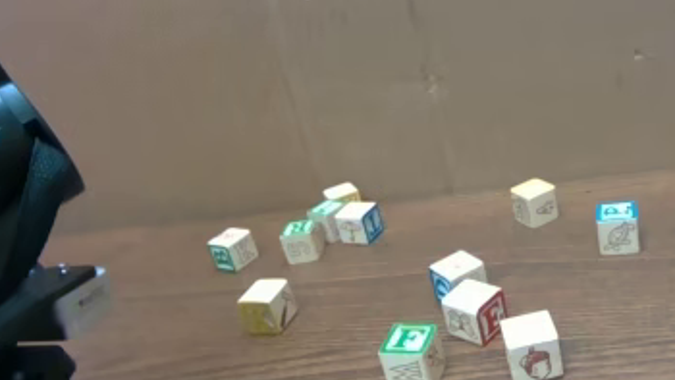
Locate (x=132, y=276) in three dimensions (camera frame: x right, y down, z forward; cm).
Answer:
(-20.5, 9.0, 67.6)

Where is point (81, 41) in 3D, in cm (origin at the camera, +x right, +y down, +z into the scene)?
(-27.4, -16.2, 74.9)

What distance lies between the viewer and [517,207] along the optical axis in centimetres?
53.9

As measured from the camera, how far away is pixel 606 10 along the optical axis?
1.723 feet

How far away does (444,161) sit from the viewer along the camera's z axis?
641 mm

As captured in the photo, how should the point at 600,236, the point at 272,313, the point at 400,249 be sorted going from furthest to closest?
the point at 400,249 > the point at 272,313 > the point at 600,236

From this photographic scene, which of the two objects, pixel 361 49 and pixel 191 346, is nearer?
pixel 191 346

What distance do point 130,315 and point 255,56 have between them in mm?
279

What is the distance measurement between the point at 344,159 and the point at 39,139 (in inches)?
17.52

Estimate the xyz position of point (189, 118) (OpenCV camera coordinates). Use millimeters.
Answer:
(-159, -78, 738)

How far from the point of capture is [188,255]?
685 millimetres

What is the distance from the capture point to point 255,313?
0.492m

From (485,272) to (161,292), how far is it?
32.8cm

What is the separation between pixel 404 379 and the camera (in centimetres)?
38.1

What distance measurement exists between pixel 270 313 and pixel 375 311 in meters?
0.079

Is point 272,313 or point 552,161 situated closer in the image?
point 272,313

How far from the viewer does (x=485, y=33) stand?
22.54 inches

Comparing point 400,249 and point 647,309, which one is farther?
point 400,249

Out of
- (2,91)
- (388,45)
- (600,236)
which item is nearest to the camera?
(2,91)

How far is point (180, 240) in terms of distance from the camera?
0.732 m

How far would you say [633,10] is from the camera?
51.7 centimetres

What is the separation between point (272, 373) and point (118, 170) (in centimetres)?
45.5

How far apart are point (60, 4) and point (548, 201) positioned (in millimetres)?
560
